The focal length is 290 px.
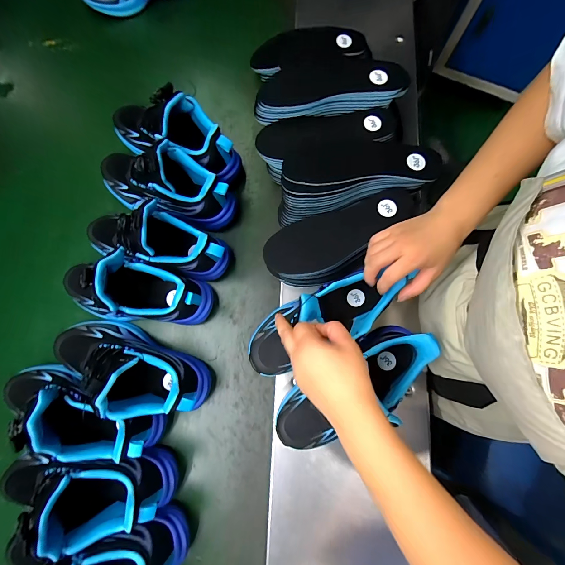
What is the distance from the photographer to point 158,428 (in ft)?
1.425

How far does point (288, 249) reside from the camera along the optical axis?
44.3 cm

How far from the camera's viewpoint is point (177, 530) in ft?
1.349

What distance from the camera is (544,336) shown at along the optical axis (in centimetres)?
18.4

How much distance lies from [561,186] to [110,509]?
1.949 feet

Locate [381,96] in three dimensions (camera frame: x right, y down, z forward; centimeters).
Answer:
(15.5, -29.2, 45.3)

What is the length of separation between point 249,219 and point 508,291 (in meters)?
0.422

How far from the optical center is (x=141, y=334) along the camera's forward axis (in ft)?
1.532

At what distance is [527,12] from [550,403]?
4.478 feet

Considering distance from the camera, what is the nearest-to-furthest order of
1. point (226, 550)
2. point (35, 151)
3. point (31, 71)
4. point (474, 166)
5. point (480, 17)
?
1. point (474, 166)
2. point (226, 550)
3. point (31, 71)
4. point (35, 151)
5. point (480, 17)

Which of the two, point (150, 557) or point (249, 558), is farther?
point (249, 558)

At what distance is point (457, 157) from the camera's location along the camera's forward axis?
4.576 feet

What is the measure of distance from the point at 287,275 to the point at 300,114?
261 millimetres

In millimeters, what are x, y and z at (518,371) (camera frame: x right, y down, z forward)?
(159, 60, 195)

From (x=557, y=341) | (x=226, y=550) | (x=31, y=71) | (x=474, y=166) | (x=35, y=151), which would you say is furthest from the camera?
(x=35, y=151)

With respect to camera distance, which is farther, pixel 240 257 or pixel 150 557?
pixel 240 257

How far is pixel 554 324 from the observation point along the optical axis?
181 mm

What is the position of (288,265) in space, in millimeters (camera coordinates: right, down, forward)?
(10, -27, 451)

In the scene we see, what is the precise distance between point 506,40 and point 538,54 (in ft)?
0.417

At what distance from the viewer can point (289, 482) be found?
16.87 inches

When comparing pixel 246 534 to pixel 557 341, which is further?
pixel 246 534

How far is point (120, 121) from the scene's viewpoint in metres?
0.504

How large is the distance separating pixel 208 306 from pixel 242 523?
36.0 cm
